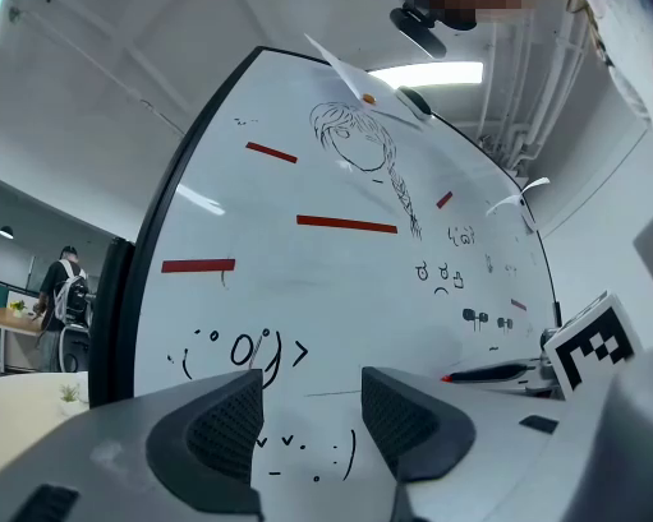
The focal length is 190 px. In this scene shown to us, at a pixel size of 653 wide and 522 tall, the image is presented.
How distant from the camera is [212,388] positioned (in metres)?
0.06

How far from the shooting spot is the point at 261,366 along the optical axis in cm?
13.6

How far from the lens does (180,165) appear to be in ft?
0.54

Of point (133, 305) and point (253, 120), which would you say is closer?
point (133, 305)

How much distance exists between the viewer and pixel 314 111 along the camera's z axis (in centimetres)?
27.3

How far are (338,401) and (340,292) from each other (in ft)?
0.33

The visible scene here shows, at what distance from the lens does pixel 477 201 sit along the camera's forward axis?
384 mm

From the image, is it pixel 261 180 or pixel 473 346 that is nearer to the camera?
pixel 261 180

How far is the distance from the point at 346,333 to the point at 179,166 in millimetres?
245

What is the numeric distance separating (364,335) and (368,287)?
1.90 inches

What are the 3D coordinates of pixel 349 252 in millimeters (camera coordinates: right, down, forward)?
(24, -9, 202)

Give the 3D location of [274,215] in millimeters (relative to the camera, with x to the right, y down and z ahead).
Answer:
(-51, -46, 186)

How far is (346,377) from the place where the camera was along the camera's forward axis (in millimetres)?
157

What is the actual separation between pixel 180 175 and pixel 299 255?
15.2 cm

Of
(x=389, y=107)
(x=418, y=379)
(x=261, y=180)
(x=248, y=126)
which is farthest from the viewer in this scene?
(x=389, y=107)

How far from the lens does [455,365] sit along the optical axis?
20.8 centimetres

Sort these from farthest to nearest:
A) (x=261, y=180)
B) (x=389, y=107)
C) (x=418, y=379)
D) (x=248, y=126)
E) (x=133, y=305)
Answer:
(x=389, y=107)
(x=248, y=126)
(x=261, y=180)
(x=133, y=305)
(x=418, y=379)

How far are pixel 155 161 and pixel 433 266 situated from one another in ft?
12.18

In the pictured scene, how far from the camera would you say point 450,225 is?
296mm

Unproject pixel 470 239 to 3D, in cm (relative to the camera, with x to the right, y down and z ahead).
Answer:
(26.3, -4.3, 31.1)

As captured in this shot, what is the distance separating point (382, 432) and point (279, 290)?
0.420ft

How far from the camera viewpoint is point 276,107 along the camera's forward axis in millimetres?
247

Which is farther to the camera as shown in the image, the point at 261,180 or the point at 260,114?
the point at 260,114
